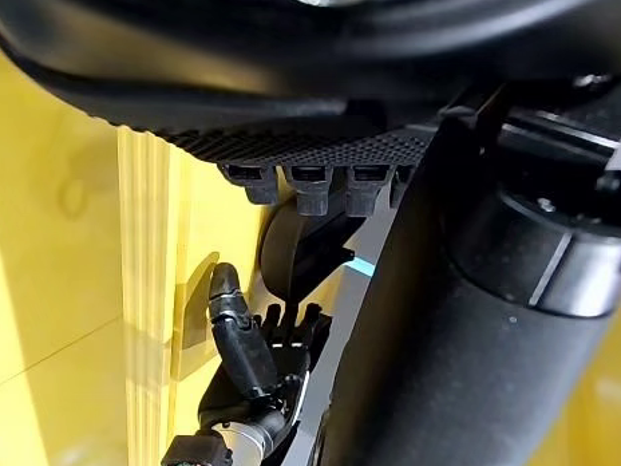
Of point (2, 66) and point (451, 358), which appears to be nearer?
point (451, 358)

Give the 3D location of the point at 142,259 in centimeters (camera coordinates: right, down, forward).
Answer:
(-14.6, 2.3, 37.3)

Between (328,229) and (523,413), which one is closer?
(523,413)

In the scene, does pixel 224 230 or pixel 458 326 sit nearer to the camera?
pixel 458 326

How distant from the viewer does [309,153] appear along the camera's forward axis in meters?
0.095

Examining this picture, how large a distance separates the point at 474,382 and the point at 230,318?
301 mm

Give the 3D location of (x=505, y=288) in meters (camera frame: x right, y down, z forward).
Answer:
(0.031, 0.009, 0.062)

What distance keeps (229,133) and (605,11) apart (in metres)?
0.066

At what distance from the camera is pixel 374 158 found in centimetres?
10.3

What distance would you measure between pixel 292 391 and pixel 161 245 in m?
0.178

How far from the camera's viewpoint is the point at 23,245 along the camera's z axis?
2.149ft

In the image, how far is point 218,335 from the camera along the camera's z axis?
0.350m

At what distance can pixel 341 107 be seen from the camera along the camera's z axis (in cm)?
6.3

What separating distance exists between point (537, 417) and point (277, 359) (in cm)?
36.6

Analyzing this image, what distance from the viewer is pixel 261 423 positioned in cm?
34.2

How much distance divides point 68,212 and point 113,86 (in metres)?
0.722

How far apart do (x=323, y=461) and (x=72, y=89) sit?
99mm

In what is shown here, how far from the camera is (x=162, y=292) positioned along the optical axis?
0.369 metres

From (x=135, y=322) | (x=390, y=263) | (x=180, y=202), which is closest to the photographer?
(x=390, y=263)

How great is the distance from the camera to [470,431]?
0.075 meters

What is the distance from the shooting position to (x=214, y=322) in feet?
1.157

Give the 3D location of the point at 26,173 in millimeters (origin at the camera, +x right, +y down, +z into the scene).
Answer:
(-394, -83, 610)

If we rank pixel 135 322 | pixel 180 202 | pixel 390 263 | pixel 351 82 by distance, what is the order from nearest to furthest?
1. pixel 351 82
2. pixel 390 263
3. pixel 180 202
4. pixel 135 322
